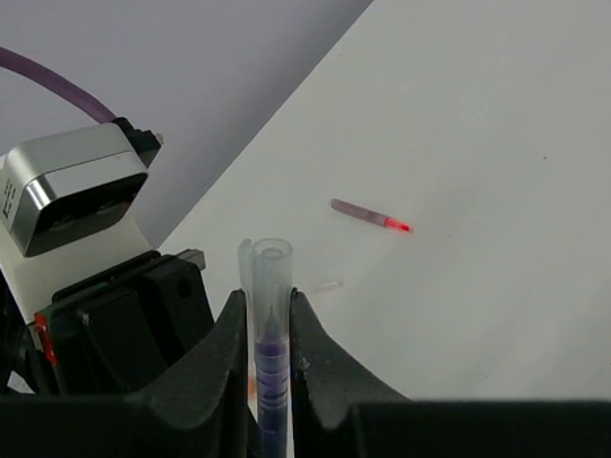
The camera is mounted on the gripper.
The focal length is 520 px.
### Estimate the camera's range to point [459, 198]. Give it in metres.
0.483 m

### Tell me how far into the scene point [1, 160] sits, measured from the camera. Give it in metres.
0.161 m

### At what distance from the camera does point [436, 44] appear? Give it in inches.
24.8 in

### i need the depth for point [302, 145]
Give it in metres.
0.657 m

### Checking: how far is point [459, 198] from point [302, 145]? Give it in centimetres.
24.0 cm

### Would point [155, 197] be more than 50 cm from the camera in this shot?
Yes

